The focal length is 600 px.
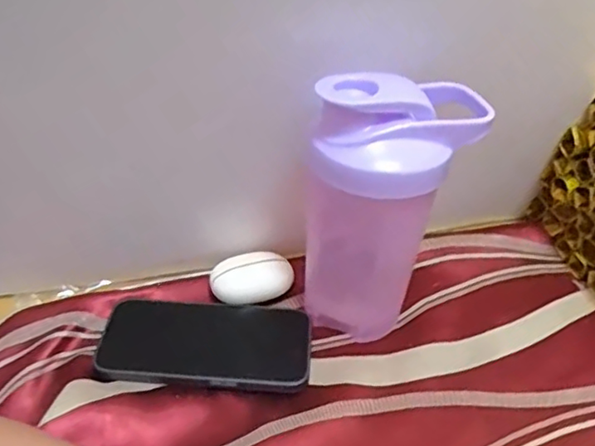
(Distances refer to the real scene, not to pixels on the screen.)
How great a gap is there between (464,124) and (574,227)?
0.21m

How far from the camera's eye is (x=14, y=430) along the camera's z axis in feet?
0.96

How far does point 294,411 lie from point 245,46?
0.728ft

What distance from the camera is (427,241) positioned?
19.84 inches

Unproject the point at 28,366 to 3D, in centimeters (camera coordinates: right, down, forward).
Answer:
(-17.9, 9.5, 37.7)

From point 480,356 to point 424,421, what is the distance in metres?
0.08

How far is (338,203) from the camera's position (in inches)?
16.93

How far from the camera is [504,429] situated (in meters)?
0.38

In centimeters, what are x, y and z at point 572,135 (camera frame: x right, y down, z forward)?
(21.2, -6.6, 48.9)

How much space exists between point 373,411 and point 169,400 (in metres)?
0.13

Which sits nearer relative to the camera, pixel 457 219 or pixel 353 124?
pixel 353 124

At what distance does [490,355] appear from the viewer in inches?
16.98

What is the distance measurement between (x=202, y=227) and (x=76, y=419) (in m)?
0.17

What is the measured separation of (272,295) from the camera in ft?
1.48

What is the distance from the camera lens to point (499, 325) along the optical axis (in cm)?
45.7

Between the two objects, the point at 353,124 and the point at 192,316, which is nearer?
the point at 353,124

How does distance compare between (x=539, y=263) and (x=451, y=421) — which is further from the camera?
(x=539, y=263)

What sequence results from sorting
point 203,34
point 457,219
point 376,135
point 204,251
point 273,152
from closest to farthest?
point 203,34 < point 376,135 < point 273,152 < point 204,251 < point 457,219

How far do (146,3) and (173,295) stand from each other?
242 millimetres

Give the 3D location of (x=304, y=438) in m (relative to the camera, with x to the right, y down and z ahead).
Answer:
(0.004, 0.134, 0.359)

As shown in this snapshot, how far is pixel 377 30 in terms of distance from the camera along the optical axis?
0.37 m

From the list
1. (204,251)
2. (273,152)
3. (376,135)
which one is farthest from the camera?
(204,251)

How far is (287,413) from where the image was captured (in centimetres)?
37.2
